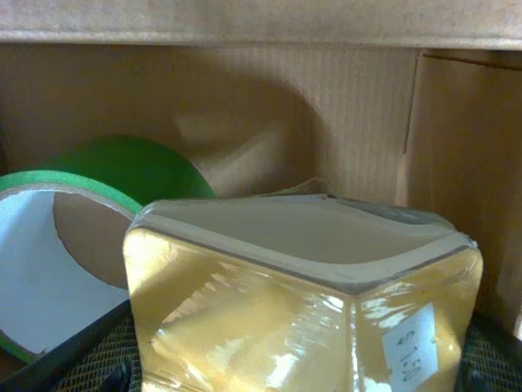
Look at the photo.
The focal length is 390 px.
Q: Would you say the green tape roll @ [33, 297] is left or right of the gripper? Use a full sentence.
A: Relative to my fingers, the green tape roll @ [33, 297] is on my left.
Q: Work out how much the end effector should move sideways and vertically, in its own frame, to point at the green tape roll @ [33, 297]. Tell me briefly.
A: Shift 4.5 in left and 1.7 in down.
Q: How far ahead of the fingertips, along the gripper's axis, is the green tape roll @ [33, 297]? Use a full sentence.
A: Moving straight along its axis, the tool tip reaches the level of the green tape roll @ [33, 297] after 2.2 in.
